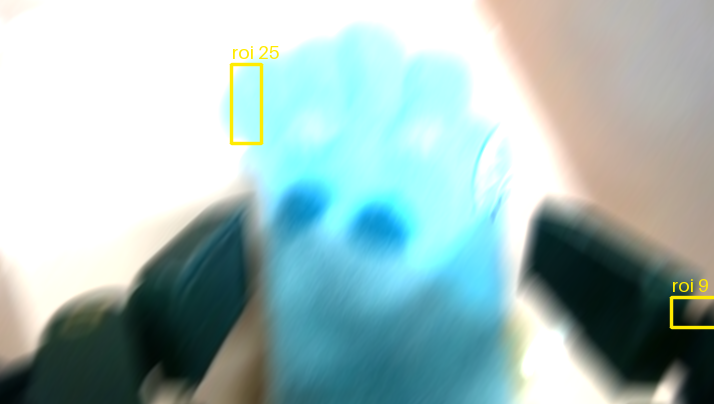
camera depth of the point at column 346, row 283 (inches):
3
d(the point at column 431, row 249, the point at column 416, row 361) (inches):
1
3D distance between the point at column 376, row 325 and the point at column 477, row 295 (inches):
1
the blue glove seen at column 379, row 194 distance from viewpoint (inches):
3
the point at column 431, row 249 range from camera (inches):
3
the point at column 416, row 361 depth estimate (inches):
3
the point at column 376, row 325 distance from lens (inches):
3
